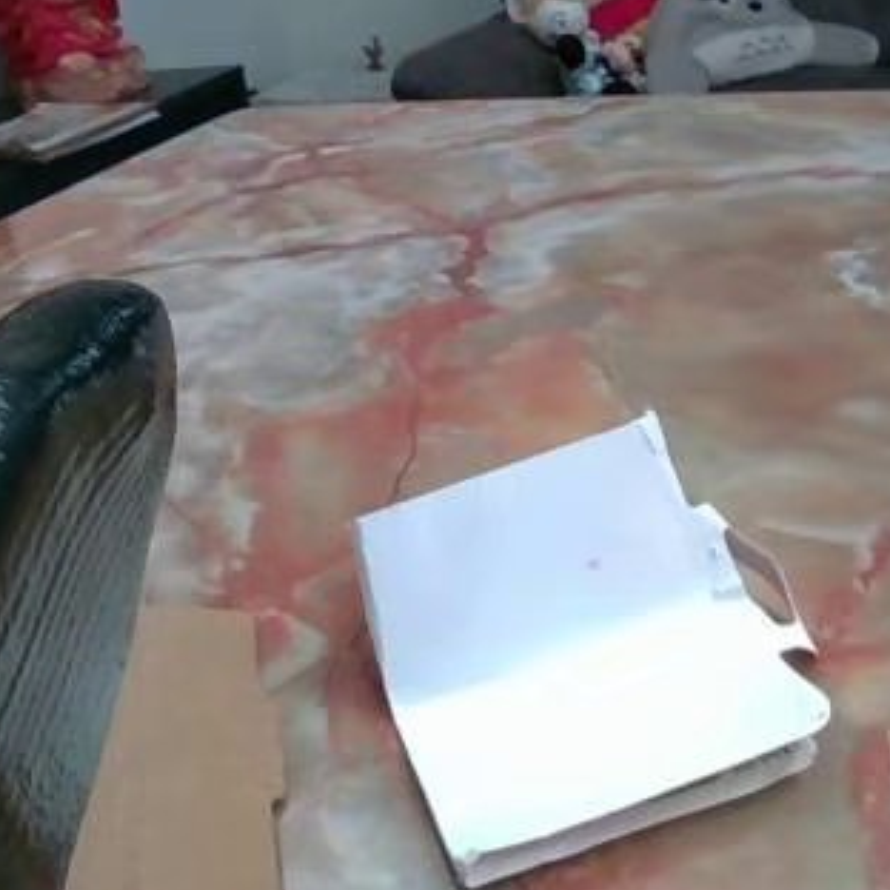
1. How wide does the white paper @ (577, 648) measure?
roughly 10.6 cm
